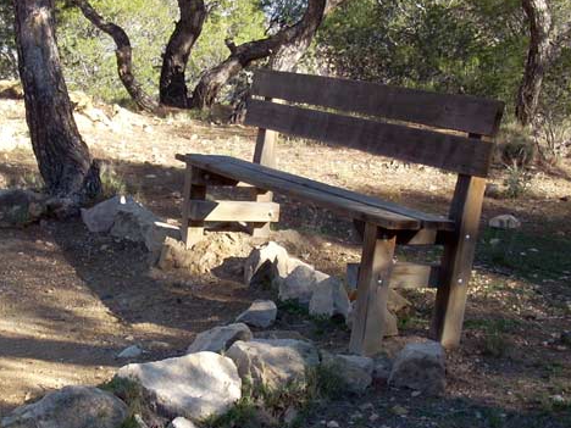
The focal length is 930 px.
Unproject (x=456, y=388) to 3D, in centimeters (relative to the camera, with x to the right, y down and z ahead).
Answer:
(76, 79, 431)

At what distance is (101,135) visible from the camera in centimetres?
964

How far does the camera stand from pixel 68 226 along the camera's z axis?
6.78 meters

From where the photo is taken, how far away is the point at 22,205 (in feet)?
21.8

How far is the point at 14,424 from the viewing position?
140 inches

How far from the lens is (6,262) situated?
19.8 ft

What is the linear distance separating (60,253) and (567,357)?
3370mm

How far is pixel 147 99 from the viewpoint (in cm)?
1327

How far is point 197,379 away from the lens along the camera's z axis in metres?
3.97

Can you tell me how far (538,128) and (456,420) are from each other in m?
7.35

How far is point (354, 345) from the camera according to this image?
460cm

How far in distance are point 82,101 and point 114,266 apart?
4.74m

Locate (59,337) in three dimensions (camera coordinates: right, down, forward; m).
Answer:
(-1.23, 0.67, 4.99)

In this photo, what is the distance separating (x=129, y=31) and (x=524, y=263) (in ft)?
57.7

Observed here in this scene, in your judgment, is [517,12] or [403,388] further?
[517,12]

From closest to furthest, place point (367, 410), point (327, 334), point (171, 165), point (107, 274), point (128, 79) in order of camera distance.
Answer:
point (367, 410), point (327, 334), point (107, 274), point (171, 165), point (128, 79)

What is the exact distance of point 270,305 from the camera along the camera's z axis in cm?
516

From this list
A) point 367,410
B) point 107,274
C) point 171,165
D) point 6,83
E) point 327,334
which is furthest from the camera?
point 6,83

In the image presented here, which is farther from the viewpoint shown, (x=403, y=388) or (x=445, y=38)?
(x=445, y=38)

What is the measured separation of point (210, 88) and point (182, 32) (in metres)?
0.94

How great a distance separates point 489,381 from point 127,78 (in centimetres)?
1072

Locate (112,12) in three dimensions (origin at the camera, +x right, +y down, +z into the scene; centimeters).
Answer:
(-383, -448, 2049)

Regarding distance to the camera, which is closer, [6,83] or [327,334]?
[327,334]
